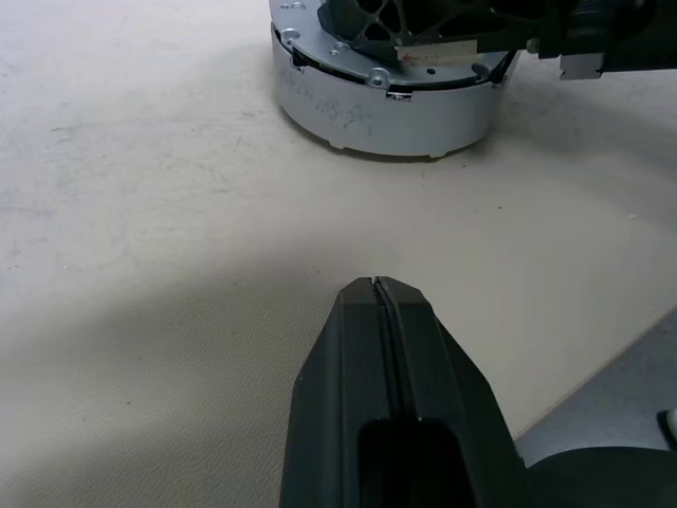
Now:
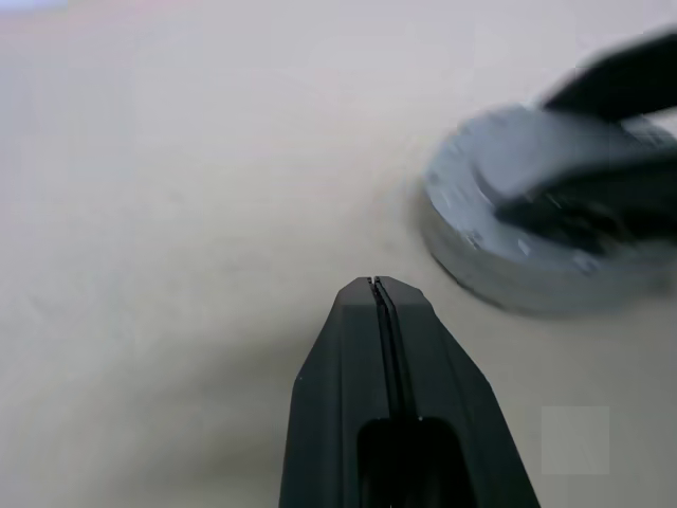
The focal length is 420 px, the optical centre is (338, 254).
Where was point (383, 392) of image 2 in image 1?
on the gripper
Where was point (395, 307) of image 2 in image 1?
on the gripper
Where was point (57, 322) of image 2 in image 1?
out of view
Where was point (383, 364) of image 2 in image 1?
on the gripper
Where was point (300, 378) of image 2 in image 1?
on the gripper
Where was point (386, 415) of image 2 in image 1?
on the gripper
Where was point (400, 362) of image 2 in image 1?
on the gripper
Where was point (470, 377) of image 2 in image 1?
on the gripper
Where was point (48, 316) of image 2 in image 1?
out of view
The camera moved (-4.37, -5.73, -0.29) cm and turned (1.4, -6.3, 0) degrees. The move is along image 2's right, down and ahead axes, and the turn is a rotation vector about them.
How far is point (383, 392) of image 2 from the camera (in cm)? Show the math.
In image 1: it moves with the camera, so can't triangulate
Depth by eye ≈ 6.0 cm
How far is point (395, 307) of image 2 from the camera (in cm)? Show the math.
In image 1: it moves with the camera, so can't triangulate
Depth by eye ≈ 7.5 cm
